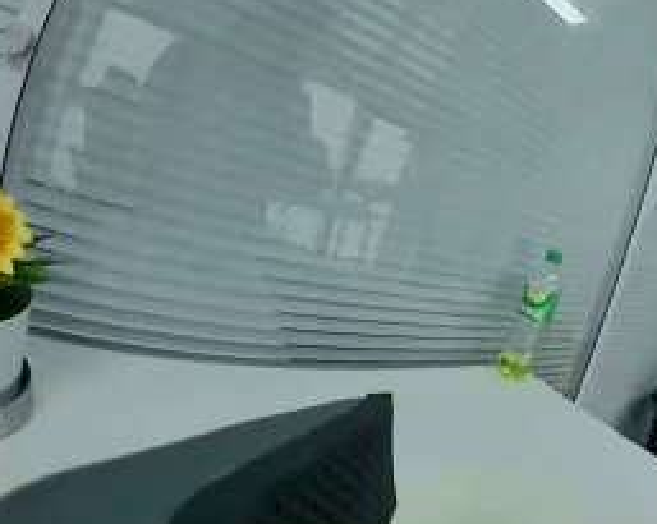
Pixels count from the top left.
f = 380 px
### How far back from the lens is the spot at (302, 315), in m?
0.577 m from the camera.

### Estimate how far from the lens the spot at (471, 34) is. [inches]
Around 19.2 in.

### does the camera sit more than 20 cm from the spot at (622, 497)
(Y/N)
Y

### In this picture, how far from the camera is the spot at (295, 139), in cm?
49.3 cm.

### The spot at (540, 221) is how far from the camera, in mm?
Looks like 641 mm.

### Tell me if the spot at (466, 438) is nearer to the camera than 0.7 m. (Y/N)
Y

